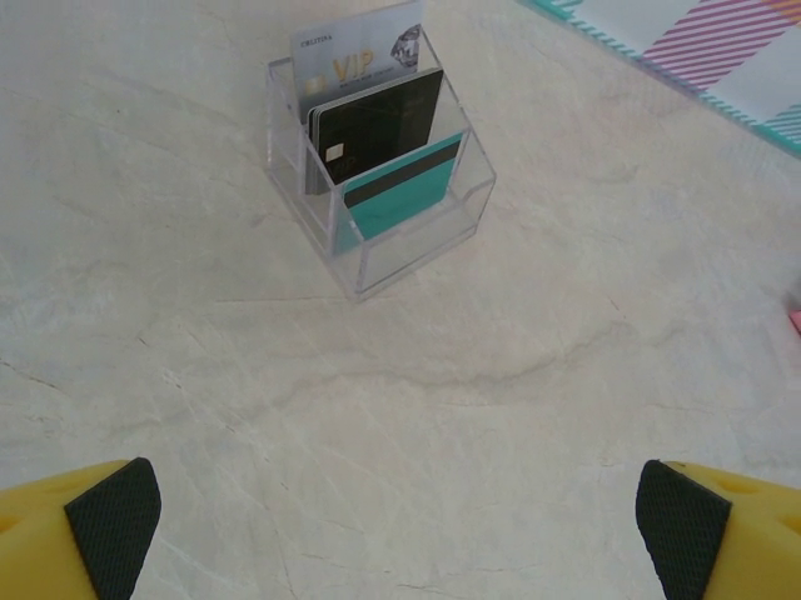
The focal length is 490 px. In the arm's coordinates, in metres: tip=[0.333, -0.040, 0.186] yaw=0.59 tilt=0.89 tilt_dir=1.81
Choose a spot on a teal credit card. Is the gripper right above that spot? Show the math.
Teal credit card: at (398, 190)
Where the gripper would land: (260, 487)
Offset right in the image ≈ 0.056 m
Offset up in the image ≈ 0.156 m
Image right, in the arm's axes = (cos(yaw), sin(yaw)) = (cos(0.59), sin(0.59)) = (0.831, 0.556)
Image up, in the arm's axes = (-sin(yaw), cos(yaw)) = (-0.556, 0.831)
Move = offset right × image right + offset up × image up = 0.056 × (0.831, 0.556) + 0.156 × (-0.556, 0.831) = (-0.040, 0.161) m
Goal = tip + move = (0.333, -0.040) + (-0.040, 0.161) = (0.293, 0.121) m
Distance to move = √((-0.040)² + 0.161²) = 0.166 m
Lined up (within 0.02 m)? 0.166 ≥ 0.02, so no
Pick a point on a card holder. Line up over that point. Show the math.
Card holder: at (377, 224)
Where the gripper would land: (260, 487)
Offset right in the image ≈ 0.051 m
Offset up in the image ≈ 0.145 m
Image right, in the arm's axes = (cos(yaw), sin(yaw)) = (cos(0.59), sin(0.59)) = (0.831, 0.556)
Image up, in the arm's axes = (-sin(yaw), cos(yaw)) = (-0.556, 0.831)
Move = offset right × image right + offset up × image up = 0.051 × (0.831, 0.556) + 0.145 × (-0.556, 0.831) = (-0.038, 0.149) m
Goal = tip + move = (0.333, -0.040) + (-0.038, 0.149) = (0.295, 0.109) m
Distance to move = √((-0.038)² + 0.149²) = 0.154 m
Lined up already (within 0.02 m)? 0.154 ≥ 0.02, so no
